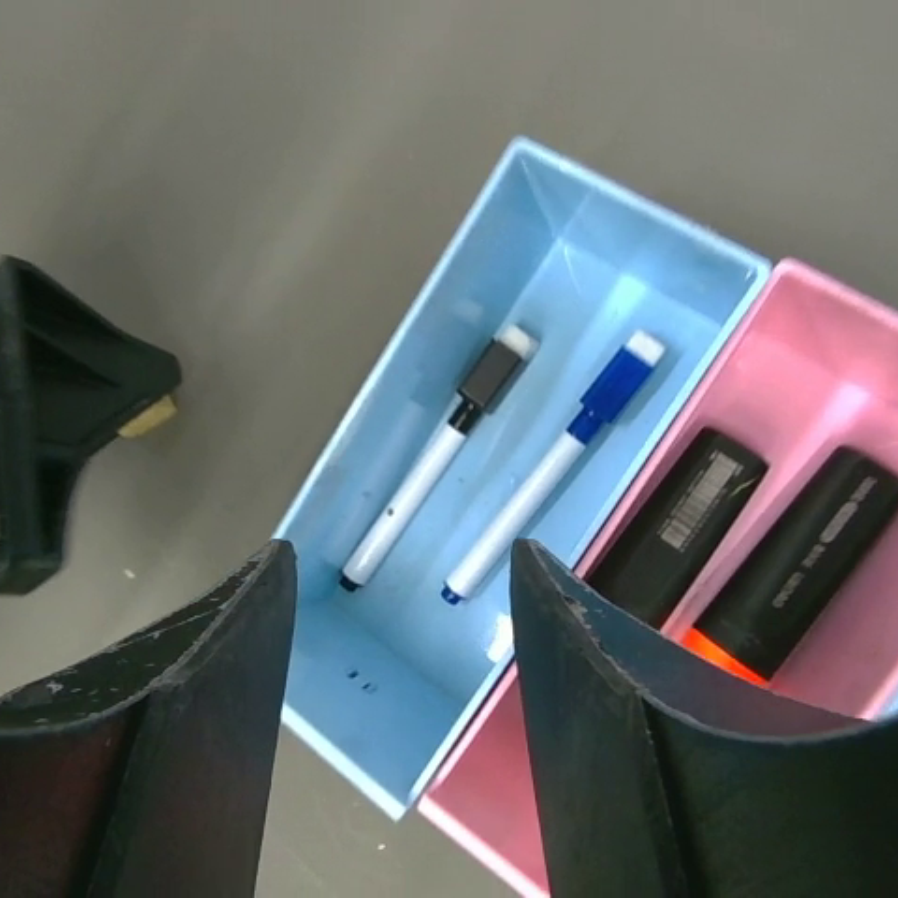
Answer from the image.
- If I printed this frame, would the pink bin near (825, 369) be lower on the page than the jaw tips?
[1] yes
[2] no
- 2
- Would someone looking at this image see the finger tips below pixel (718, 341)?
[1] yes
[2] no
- 1
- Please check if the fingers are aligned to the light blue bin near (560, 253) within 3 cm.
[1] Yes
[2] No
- 2
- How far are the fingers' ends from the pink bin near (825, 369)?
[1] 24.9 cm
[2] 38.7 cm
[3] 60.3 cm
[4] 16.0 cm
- 4
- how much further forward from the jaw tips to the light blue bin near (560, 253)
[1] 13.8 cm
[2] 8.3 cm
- 1
